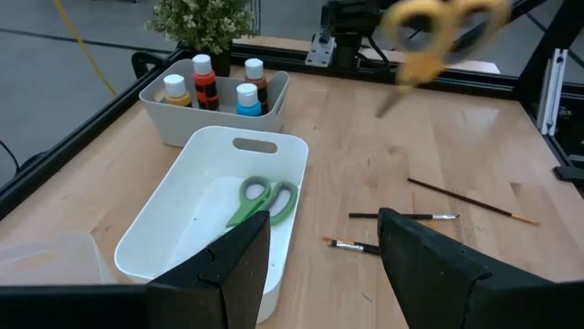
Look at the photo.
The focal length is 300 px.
Q1. How far left or right should I steer the arm to line up with the white tray at pixel (228,154)? Roughly is fine. Reply in plain English.
A1. The off-center distance of the white tray at pixel (228,154) from the gripper centerline is 96 millimeters to the left.

Q2. Are my finger tips less than 700 millimeters off from the grey bin at pixel (179,120)?
A2. Yes

Q3. how much distance between gripper fingers and the scissors at pixel (447,15)
Roughly is fine. Reply in plain English.
A3. The scissors at pixel (447,15) is located 170 millimeters from the end effector's fingertips.

Q4. How far must the end effector move forward until its tips are level with the white tray at pixel (228,154)? Roughly is fine. Reply in plain English.
A4. Looking down the gripper's axis, the fingertips are behind the white tray at pixel (228,154) by 266 millimeters.

